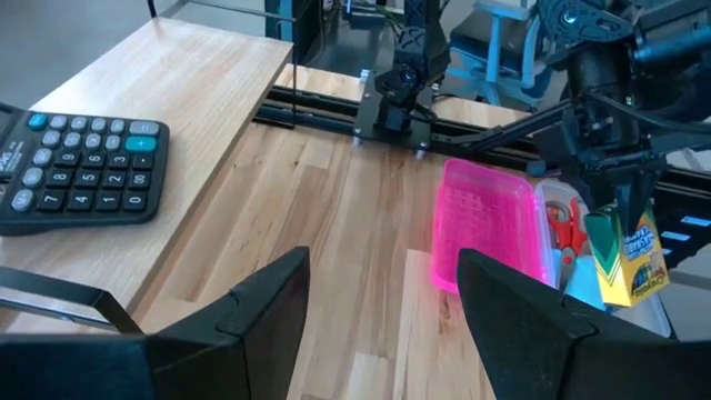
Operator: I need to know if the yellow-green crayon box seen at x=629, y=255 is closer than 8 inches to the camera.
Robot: no
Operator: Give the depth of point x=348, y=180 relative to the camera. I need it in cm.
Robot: 55.0
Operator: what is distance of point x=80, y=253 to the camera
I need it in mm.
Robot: 256
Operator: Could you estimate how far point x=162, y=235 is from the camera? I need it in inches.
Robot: 10.8
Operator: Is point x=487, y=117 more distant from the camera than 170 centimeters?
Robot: no
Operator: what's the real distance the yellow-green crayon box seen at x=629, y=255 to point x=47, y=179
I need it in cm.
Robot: 53.5
